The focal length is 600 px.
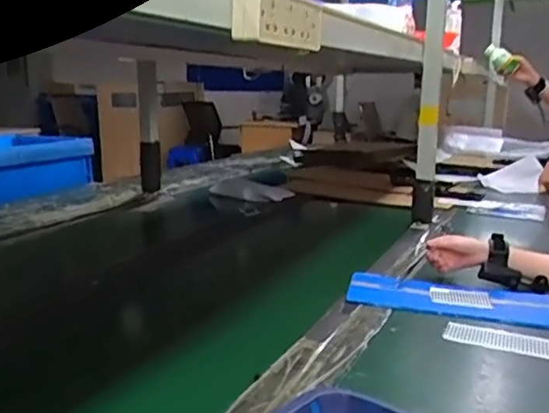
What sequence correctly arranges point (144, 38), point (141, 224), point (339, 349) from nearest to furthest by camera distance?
1. point (339, 349)
2. point (141, 224)
3. point (144, 38)

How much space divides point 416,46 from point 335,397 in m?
1.09

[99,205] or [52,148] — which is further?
[52,148]

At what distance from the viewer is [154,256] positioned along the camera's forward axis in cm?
193.6

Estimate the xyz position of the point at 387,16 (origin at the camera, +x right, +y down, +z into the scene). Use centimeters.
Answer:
(25.5, -43.2, 136.9)

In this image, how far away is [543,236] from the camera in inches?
66.25

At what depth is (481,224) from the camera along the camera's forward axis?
1.87 meters

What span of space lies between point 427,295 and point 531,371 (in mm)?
250

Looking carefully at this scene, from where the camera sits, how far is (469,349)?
839mm

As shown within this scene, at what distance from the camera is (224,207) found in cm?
202.0

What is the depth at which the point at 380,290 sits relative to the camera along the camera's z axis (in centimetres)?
102.7

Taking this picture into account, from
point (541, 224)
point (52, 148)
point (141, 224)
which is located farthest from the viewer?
point (52, 148)

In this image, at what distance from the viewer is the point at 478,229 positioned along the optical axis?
1896 millimetres

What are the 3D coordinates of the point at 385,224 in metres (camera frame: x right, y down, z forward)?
(0.309, 0.051, 1.675)

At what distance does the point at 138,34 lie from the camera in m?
2.12

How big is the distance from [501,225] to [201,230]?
3.106 ft

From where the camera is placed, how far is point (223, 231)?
202.8 cm

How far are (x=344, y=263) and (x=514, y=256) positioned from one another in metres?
0.59

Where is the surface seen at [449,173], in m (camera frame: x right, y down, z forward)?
(0.725, -0.138, 2.502)

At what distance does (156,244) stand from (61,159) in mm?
753

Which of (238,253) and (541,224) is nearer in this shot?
(541,224)

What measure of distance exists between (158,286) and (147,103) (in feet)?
1.87

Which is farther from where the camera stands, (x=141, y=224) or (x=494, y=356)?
(x=141, y=224)
